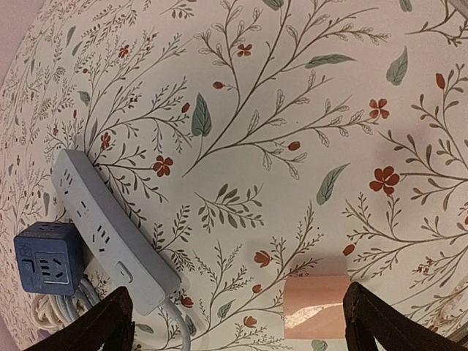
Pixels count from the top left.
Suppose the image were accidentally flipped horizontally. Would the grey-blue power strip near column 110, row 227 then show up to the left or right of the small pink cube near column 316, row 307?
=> Right.
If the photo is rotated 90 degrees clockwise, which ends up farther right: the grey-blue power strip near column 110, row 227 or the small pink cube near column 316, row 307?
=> The grey-blue power strip.
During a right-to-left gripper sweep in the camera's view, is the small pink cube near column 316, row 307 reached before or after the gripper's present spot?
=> Before.
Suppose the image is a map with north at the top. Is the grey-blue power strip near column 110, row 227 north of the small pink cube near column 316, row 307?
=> Yes.
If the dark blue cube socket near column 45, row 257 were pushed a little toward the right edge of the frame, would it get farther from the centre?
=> No.
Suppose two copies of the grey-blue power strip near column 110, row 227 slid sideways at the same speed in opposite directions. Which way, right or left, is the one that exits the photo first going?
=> Left.
